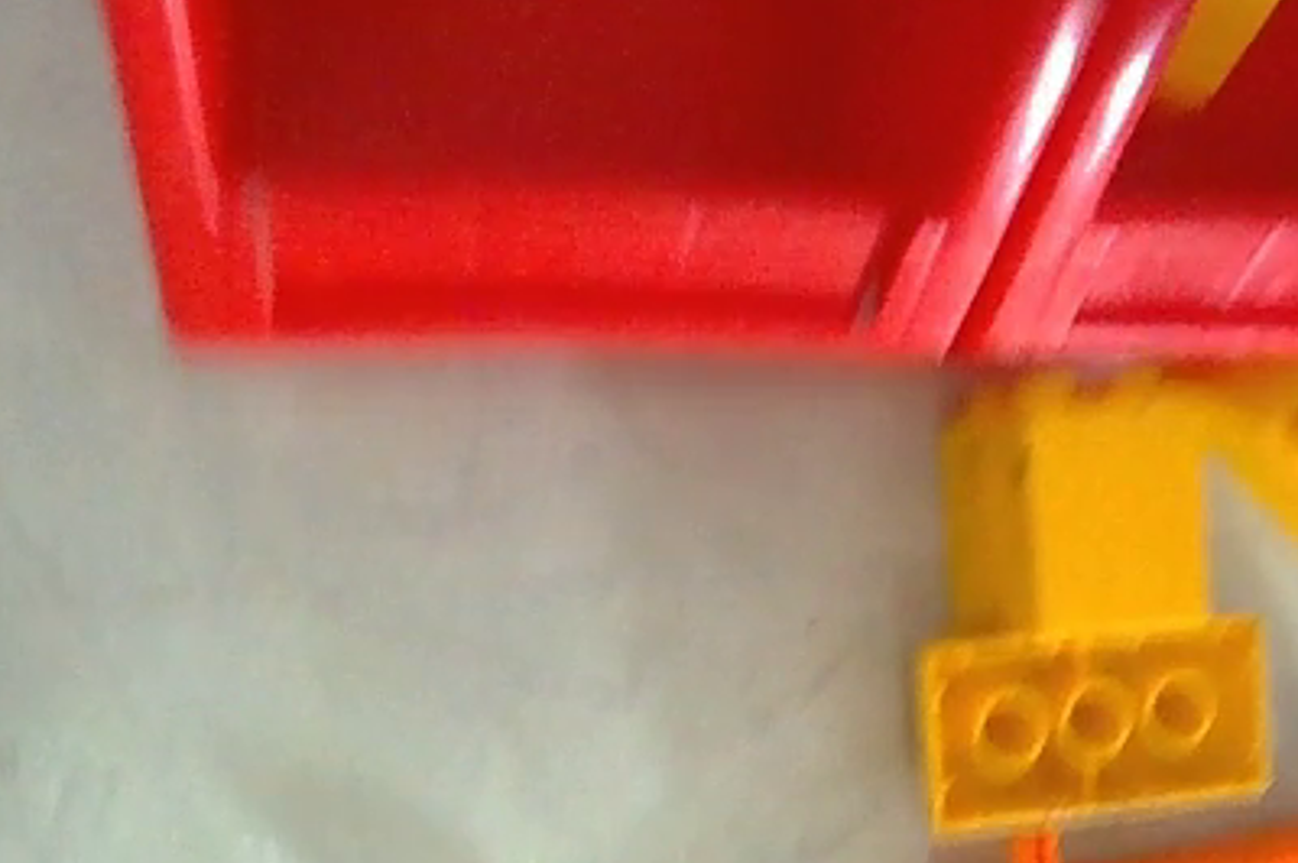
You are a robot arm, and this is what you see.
How wide is the yellow brick located at (1040, 725) from the gripper's point of view? Use m.
0.030 meters

Find the distance between the yellow brick located at (1040, 725) and the camera. Use m.
0.217 meters

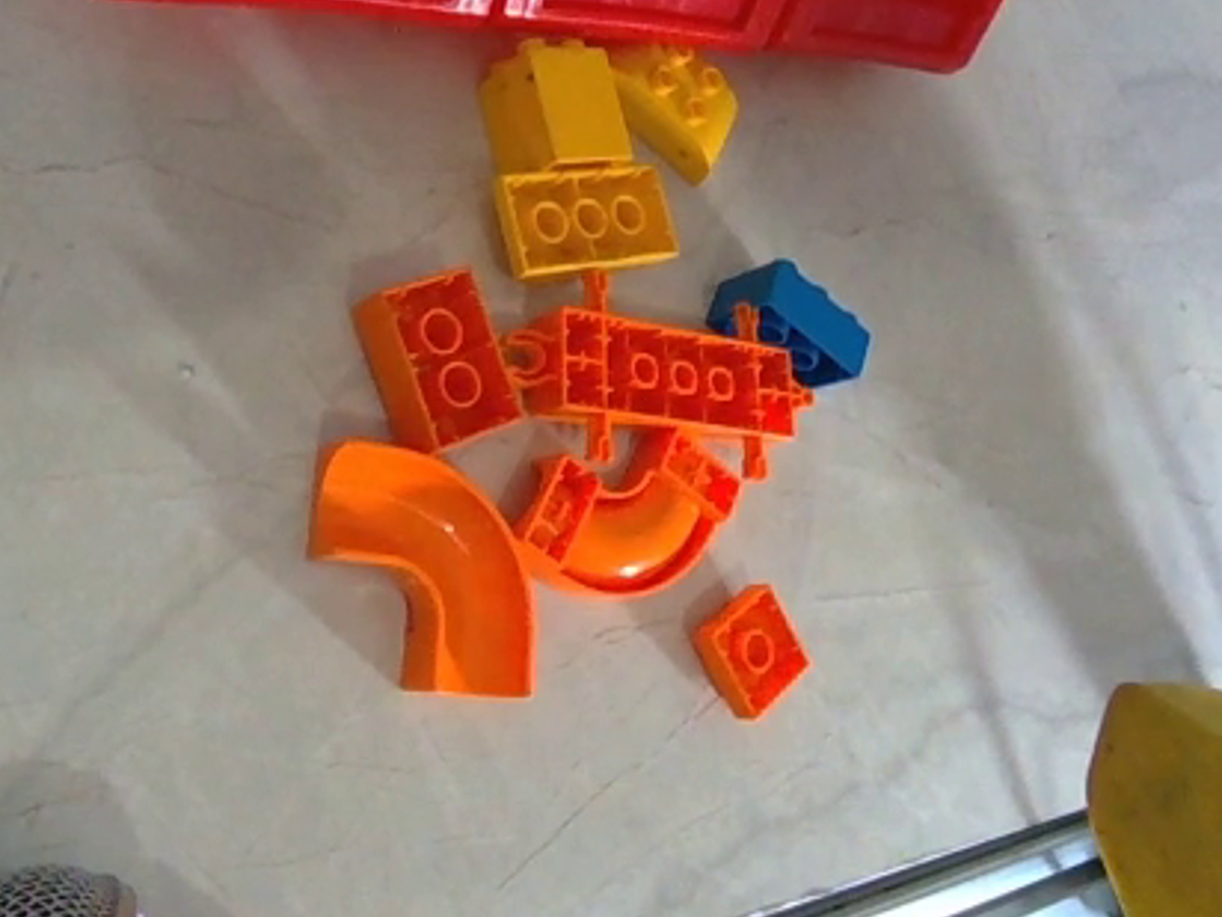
Find the distance between the blue brick located at (826, 342) and the camera. Use m.
0.402 meters

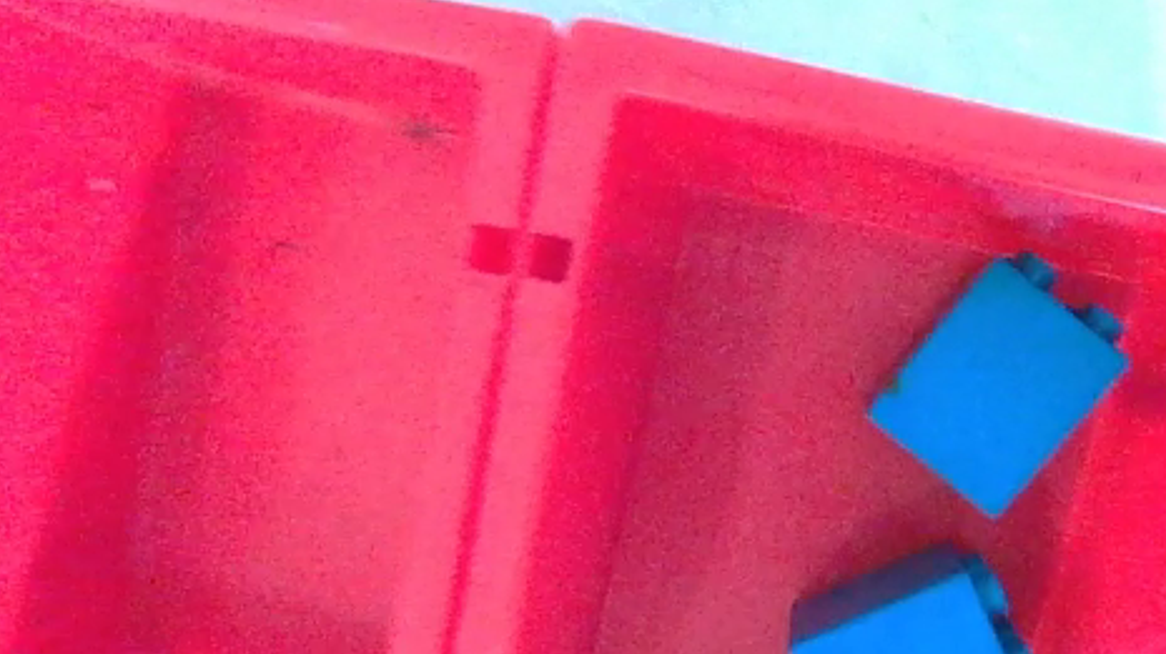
Find the distance between the blue lego located at (1016, 367) and the camera. Use m.
0.182 meters

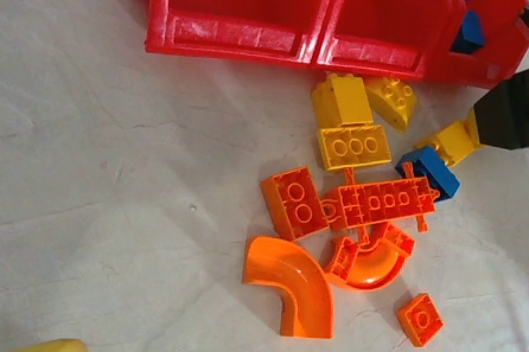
Find the distance between the blue brick located at (427, 162) and the camera. Use m.
0.396 meters

